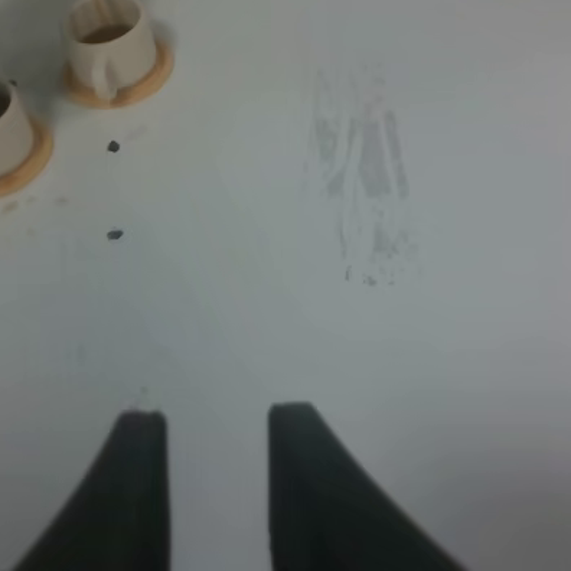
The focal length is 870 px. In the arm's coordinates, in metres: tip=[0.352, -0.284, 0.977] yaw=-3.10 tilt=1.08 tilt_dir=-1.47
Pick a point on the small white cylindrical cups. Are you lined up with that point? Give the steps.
Small white cylindrical cups: pixel (110, 43)
Where the gripper would land if lowered vertically: below the picture
Error right in the picture ≈ -0.069 m
Error up in the picture ≈ 0.369 m
Picture right, in the arm's axes = (cos(yaw), sin(yaw)) = (cos(-3.10), sin(-3.10)) = (-0.999, -0.042)
Picture up, in the arm's axes = (-sin(yaw), cos(yaw)) = (0.042, -0.999)
Move = error right · picture right + error up · picture up = -0.069 · (-0.999, -0.042) + 0.369 · (0.042, -0.999) = (0.084, -0.366) m
Goal = tip + move = (0.352, -0.284) + (0.084, -0.366) = (0.436, -0.650) m
Length of the move = √(0.084² + (-0.366)²) = 0.376 m
Lined up (within 0.02 m)? 0.376 ≥ 0.02, so no
